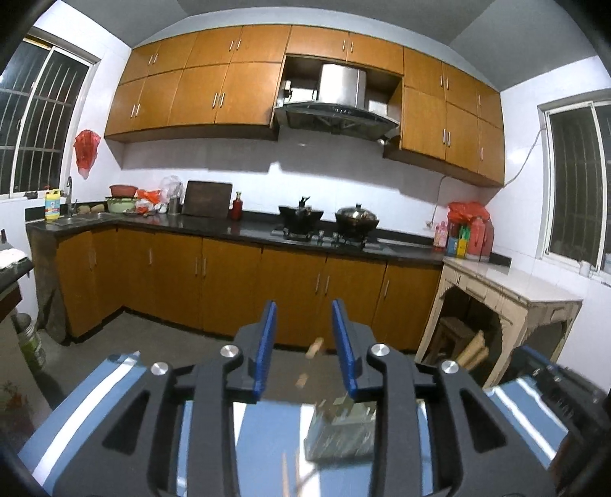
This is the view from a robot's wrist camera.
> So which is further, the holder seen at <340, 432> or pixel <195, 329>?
My answer is pixel <195, 329>.
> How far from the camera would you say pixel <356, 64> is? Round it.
Maybe 131 centimeters.
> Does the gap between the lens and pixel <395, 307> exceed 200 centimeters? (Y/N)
N
